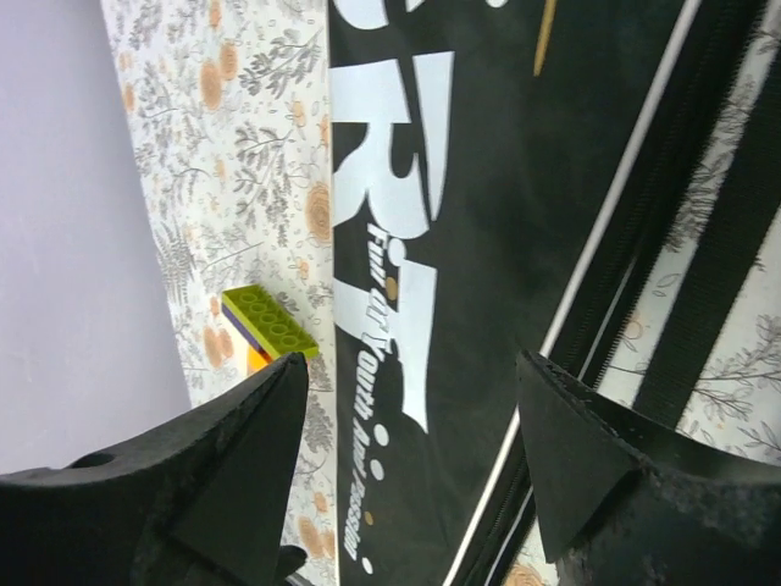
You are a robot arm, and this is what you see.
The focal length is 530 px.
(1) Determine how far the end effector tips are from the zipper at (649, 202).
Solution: 10.0 centimetres.
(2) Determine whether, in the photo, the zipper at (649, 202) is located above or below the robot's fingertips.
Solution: Above.
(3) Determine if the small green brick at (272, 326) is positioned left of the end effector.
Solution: Yes.
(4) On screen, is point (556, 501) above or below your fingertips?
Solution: Below.
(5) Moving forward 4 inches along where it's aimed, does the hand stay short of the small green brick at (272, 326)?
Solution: Yes.
